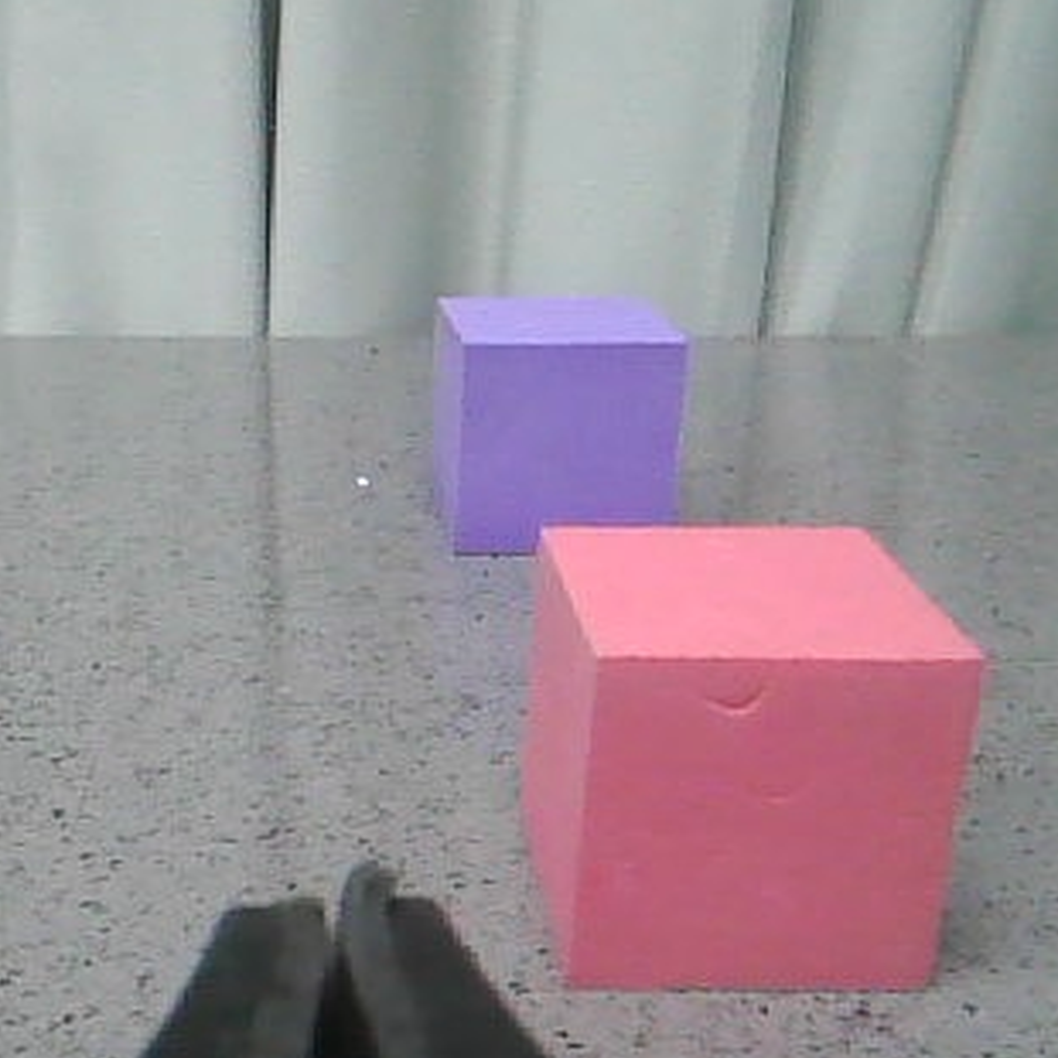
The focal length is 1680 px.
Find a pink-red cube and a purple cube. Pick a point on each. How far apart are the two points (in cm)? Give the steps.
Pink-red cube: at (752, 697), depth ≈ 25.7 cm
Purple cube: at (564, 390), depth ≈ 44.7 cm
Offset across the image ≈ 7.4 cm
Depth offset = 44.7 - 25.7 = 19.0 cm
Straight-line distance = √(offset across the image² + depth offset²) = √(7.4² + 19.0²) = 20.4 cm
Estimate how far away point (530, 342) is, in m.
0.441
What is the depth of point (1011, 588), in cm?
45.2
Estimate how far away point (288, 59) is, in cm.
65.3
